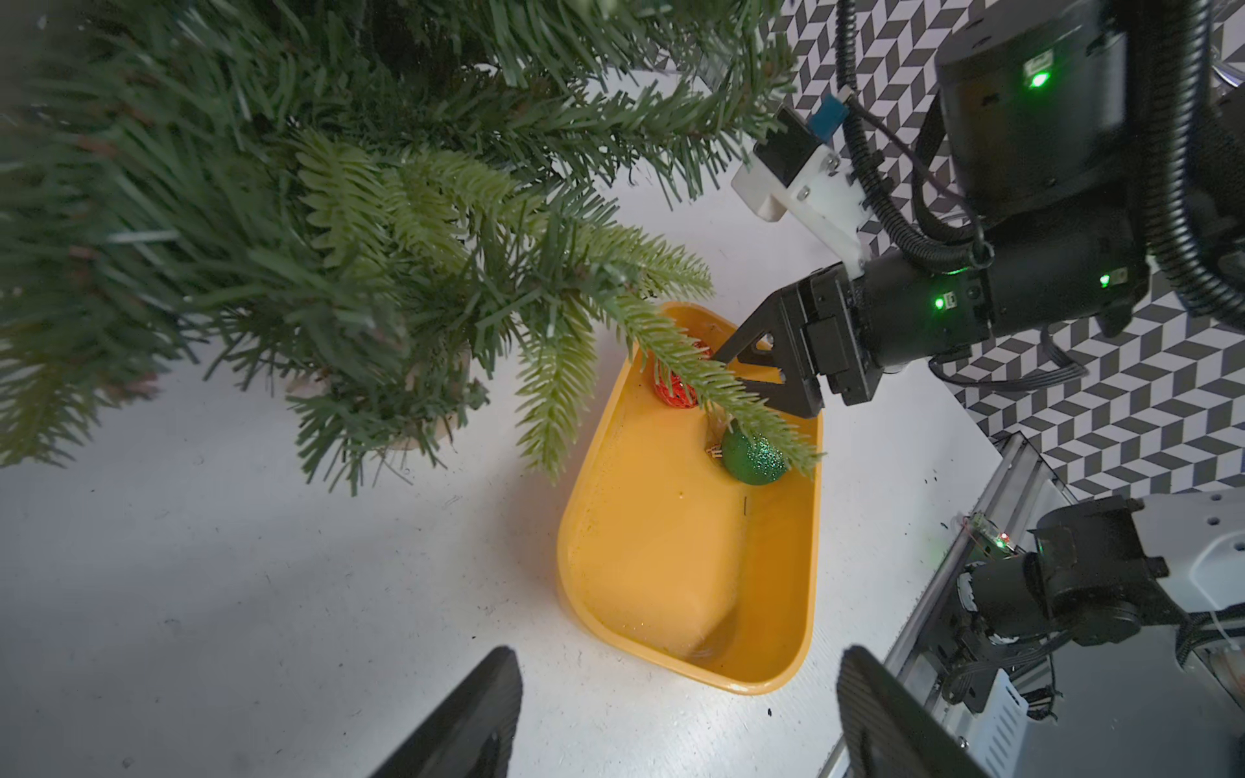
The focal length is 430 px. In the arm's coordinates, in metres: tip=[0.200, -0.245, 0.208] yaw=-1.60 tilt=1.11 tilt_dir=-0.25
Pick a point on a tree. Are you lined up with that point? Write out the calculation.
Tree: at (305, 182)
Where the gripper would land if it went straight down: (502, 690)
Offset right in the picture ~ -0.087 m
Offset up in the picture ~ 0.076 m
Picture right, in the arm's axes = (cos(yaw), sin(yaw)) = (cos(-1.60), sin(-1.60)) = (-0.029, -1.000)
Picture up, in the arm's axes = (-sin(yaw), cos(yaw)) = (1.000, -0.029)
Move = offset right * picture right + offset up * picture up = -0.087 * (-0.029, -1.000) + 0.076 * (1.000, -0.029) = (0.079, 0.085) m
New position = tip + move = (0.200, -0.245) + (0.079, 0.085) = (0.279, -0.160) m
Length of the move = sqrt(0.079**2 + 0.085**2) = 0.116 m
Lined up (within 0.02 m)? 0.116 >= 0.02, so no
